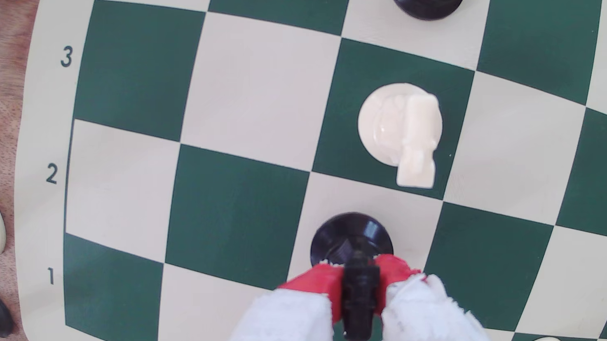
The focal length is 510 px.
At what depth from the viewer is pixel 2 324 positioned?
0.151 m

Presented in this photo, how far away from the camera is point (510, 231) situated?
13.5 cm

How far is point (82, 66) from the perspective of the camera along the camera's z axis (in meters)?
0.134

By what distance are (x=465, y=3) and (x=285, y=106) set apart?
0.182 feet

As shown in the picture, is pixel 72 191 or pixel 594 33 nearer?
pixel 594 33

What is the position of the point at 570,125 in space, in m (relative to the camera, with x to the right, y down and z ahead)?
(0.076, -0.013, 0.127)

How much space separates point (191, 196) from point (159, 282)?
3.0 centimetres

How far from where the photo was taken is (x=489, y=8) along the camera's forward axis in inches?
4.84

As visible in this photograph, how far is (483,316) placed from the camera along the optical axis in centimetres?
14.0

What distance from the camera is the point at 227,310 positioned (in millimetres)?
145

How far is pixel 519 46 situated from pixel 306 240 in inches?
3.14

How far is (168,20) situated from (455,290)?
0.367ft

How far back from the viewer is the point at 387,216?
136mm

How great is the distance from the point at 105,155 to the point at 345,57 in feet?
0.242

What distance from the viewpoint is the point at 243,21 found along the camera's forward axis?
5.06 inches

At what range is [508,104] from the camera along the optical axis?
0.128 metres

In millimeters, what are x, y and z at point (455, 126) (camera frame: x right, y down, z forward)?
(40, -12, 130)

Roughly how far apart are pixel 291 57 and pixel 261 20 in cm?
1.3

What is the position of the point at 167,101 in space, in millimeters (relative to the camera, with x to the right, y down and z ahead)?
(-37, -19, 134)
